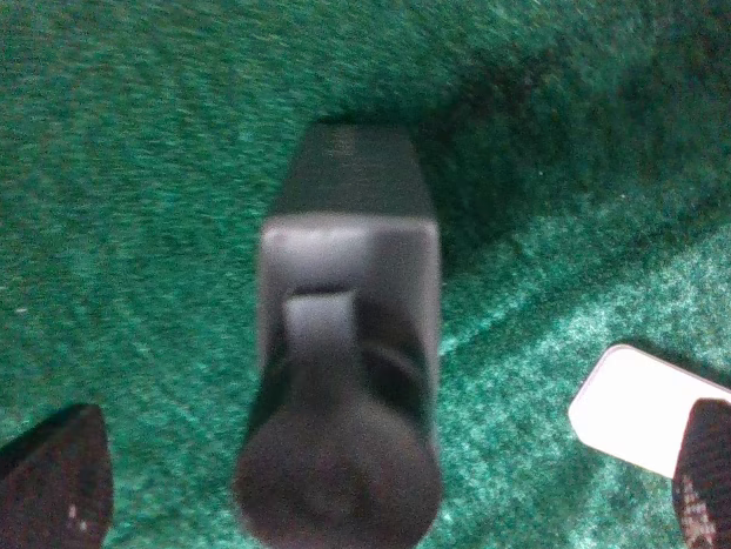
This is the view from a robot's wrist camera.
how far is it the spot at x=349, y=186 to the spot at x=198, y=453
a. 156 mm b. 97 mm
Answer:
a. 156 mm
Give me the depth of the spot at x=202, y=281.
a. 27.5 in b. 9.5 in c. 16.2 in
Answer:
b. 9.5 in
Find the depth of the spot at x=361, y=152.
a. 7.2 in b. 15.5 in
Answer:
a. 7.2 in
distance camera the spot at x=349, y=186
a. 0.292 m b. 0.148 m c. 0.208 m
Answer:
b. 0.148 m
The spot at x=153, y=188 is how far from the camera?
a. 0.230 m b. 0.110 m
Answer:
a. 0.230 m
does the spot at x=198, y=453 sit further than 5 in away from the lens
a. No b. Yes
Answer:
b. Yes
